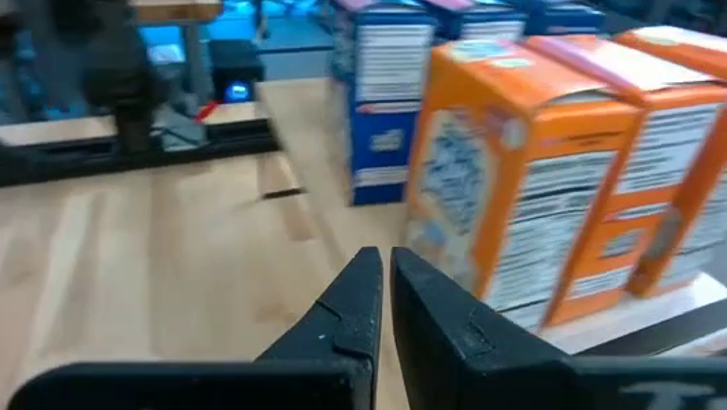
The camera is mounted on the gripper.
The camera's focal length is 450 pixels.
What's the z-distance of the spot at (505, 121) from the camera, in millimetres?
146 millimetres
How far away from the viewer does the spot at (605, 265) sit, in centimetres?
20.4 centimetres
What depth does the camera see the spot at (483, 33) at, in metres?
0.250 metres
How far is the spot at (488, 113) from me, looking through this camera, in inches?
6.1 inches
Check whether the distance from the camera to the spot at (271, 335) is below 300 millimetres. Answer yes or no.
No
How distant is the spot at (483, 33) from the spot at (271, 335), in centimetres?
29.1 centimetres
